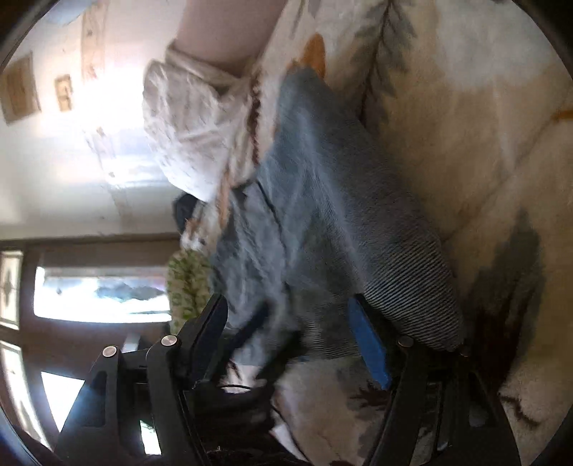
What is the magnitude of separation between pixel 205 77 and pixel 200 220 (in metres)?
0.493

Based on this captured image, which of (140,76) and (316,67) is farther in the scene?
(140,76)

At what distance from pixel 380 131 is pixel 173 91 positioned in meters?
0.466

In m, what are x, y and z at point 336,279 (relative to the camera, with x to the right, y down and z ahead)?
(0.032, 0.024, 0.131)

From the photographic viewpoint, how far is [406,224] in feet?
0.258

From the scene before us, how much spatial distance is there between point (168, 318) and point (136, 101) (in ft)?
3.683

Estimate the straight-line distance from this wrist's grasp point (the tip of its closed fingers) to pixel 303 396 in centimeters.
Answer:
13.3

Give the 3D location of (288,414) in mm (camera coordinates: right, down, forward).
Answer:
(4, 217, 211)

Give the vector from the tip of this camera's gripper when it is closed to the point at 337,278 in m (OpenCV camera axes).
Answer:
(0.031, -0.013, 0.001)

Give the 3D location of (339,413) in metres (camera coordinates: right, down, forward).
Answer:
(0.043, 0.135, 0.128)

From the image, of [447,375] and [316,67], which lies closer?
[447,375]

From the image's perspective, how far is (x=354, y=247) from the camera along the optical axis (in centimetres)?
9.8

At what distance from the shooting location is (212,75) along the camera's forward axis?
0.327 m

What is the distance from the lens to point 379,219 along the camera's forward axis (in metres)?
0.087

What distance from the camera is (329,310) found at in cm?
13.6

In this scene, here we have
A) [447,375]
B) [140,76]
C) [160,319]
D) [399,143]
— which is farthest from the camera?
[160,319]

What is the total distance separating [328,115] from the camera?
111 millimetres

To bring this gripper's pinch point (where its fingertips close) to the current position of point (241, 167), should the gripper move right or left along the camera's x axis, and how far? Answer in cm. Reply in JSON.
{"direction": "left", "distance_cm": 7.4}

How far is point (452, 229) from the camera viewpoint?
0.071 m

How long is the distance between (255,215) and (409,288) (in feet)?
0.593

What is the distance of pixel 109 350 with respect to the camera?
6.0 centimetres

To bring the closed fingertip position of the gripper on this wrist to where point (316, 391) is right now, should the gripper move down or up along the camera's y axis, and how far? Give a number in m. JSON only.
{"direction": "down", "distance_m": 0.098}

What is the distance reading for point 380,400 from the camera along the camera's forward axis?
96 mm

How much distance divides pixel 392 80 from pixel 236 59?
38.4cm

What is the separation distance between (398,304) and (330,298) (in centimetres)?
6.2

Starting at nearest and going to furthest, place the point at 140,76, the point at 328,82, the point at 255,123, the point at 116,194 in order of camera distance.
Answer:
the point at 328,82, the point at 255,123, the point at 140,76, the point at 116,194

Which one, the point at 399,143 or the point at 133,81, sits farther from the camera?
the point at 133,81
